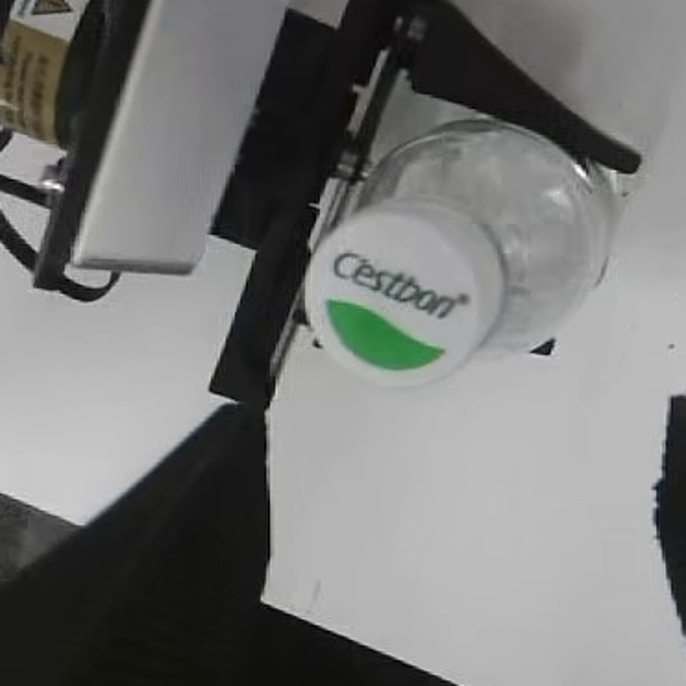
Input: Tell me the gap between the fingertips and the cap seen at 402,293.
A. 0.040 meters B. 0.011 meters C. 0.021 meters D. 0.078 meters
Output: A
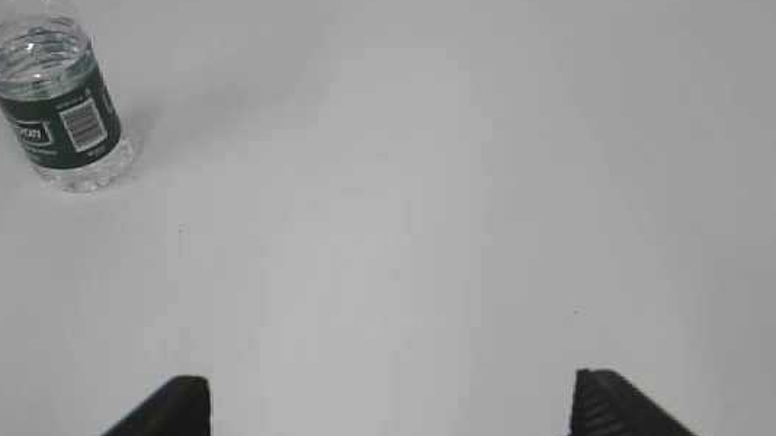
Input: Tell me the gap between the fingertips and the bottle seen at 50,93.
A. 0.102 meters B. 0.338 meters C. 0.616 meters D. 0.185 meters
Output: B
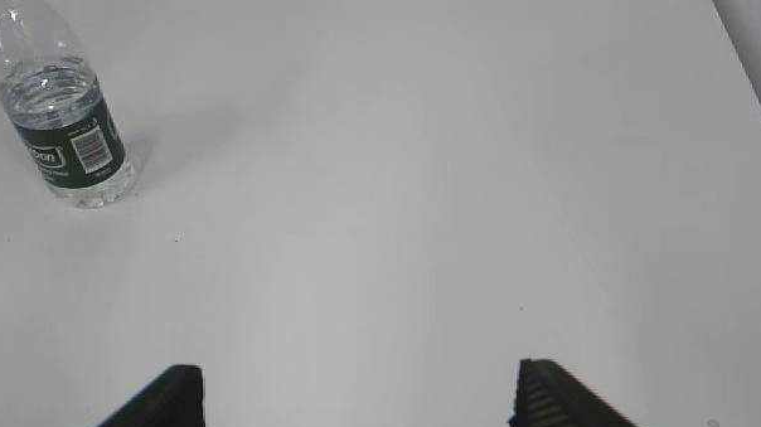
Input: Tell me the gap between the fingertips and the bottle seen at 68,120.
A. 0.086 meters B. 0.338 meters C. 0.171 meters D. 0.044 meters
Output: B
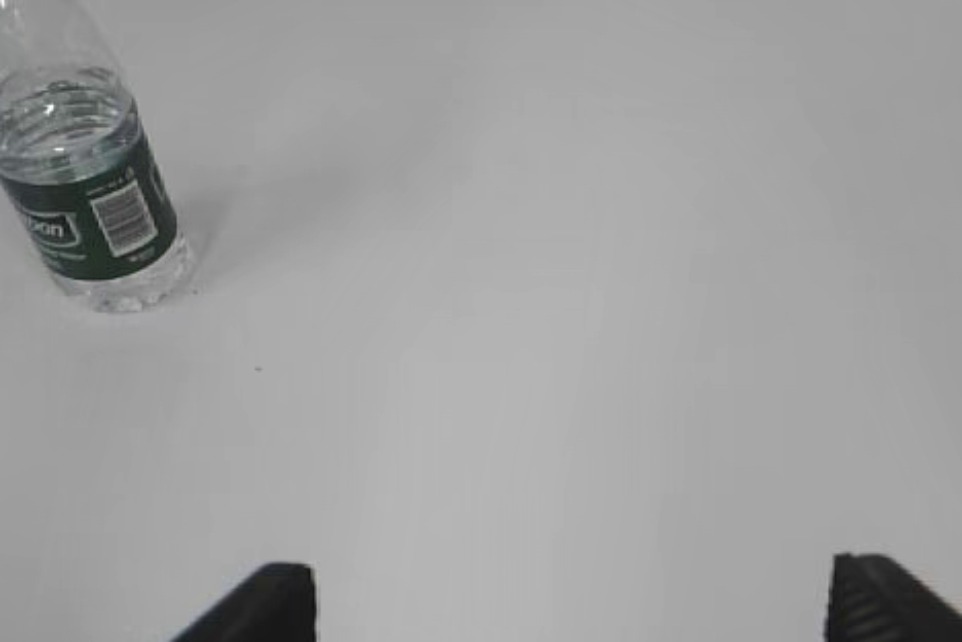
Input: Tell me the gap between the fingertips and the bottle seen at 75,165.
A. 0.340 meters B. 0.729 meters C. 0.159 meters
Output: A
